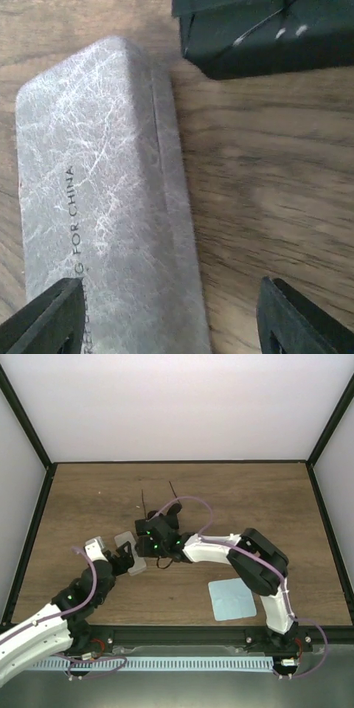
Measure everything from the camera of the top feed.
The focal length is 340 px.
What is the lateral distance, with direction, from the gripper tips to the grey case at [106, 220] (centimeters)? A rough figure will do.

Just about 2 centimeters left.

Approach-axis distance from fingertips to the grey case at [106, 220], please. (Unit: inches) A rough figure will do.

Something like 1 inch.

